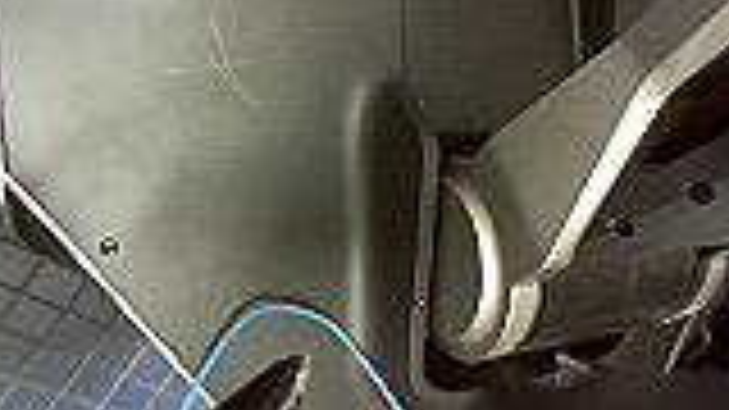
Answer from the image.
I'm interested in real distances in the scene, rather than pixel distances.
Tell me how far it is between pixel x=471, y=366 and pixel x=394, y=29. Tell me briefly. Best guess: 255 millimeters.
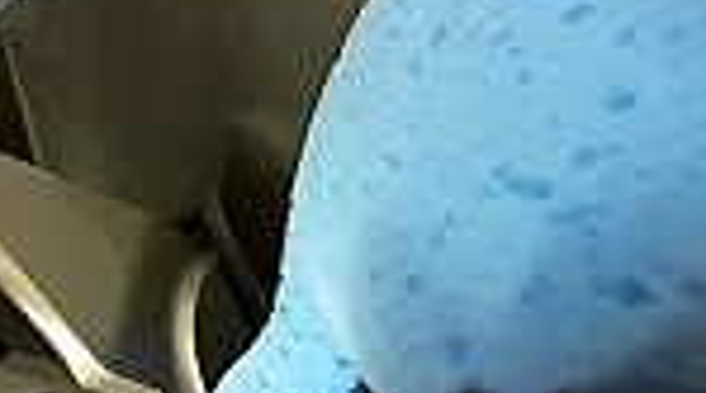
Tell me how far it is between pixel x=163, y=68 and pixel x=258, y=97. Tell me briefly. Best guess: 95 millimeters.
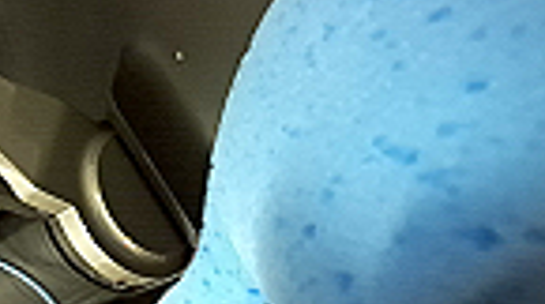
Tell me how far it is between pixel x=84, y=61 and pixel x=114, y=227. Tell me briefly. Best guess: 193 millimeters.
